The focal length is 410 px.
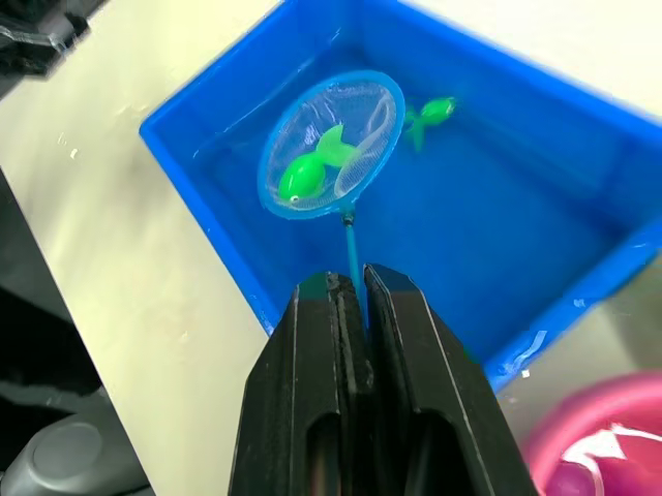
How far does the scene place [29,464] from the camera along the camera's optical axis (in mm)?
389

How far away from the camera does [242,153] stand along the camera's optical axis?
12.90 inches

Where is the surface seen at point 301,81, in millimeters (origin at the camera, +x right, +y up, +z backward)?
(-25, 136, -335)

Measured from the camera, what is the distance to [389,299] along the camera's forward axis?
7.2 cm

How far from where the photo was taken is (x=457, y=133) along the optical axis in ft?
0.866

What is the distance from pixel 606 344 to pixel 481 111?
0.145 meters

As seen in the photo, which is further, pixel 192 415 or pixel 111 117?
pixel 111 117

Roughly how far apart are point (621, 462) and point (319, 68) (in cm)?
31.8

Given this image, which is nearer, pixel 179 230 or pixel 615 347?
pixel 615 347

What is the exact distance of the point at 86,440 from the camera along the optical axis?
40.8cm

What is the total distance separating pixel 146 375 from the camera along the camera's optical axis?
0.293 m

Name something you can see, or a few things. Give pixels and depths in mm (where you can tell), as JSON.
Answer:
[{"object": "small round blue-rimmed net", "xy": [332, 144]}, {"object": "tiny green plastic fish", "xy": [301, 177], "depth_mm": 192}]

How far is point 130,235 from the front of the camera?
0.361m

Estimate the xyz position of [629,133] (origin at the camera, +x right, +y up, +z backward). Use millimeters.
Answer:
(131, 49, -175)

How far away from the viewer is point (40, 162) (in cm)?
47.3

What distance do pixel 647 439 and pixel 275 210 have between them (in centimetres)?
18.3

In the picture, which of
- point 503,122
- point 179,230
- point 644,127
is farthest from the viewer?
point 179,230

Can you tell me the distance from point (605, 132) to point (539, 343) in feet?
0.344
